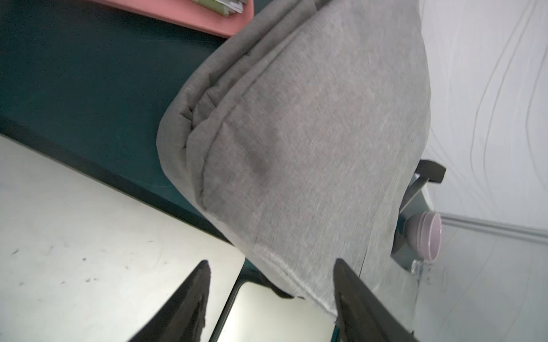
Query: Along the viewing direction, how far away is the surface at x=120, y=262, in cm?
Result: 14.0 centimeters.
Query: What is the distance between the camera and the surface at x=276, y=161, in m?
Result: 0.134 meters.
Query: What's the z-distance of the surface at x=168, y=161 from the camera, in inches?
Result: 5.4 inches.
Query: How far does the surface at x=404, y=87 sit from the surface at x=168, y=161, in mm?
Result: 286 millimeters.
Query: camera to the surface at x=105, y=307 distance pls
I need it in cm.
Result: 13.5 centimeters.
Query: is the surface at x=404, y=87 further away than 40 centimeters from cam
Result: No.
